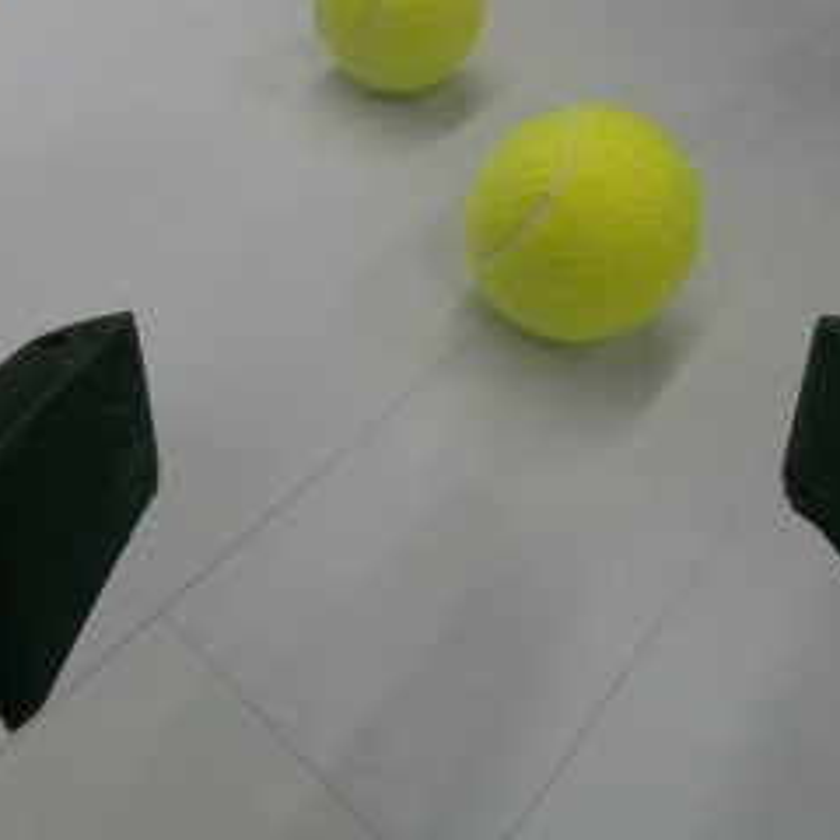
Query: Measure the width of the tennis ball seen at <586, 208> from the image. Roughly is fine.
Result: roughly 6 cm
